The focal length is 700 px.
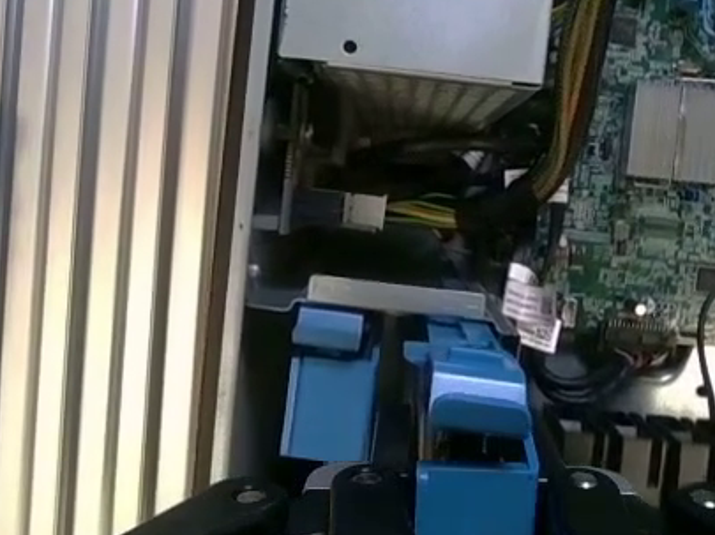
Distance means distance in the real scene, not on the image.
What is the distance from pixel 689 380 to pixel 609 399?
0.042 metres

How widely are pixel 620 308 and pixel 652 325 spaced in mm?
16

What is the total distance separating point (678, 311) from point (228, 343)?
8.87 inches

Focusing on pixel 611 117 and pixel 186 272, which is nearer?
pixel 611 117

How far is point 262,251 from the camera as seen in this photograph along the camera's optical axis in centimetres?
18.3

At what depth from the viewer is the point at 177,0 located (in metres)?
0.330

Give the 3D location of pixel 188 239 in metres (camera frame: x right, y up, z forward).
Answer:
(-0.082, 0.014, 0.344)

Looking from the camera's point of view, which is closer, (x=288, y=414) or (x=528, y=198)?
(x=288, y=414)

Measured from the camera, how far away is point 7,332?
1.156 ft

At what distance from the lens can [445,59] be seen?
0.158m

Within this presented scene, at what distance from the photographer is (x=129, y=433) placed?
1.174ft

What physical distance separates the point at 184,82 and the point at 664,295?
24.6cm

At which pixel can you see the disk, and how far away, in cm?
(477,489), 11.5 cm

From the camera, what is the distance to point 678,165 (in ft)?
0.957

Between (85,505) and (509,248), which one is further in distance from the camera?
(85,505)

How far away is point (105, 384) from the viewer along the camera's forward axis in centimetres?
35.5

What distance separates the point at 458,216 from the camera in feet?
0.791

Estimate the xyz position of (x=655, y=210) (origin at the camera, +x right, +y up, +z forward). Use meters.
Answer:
(0.134, 0.025, 0.302)
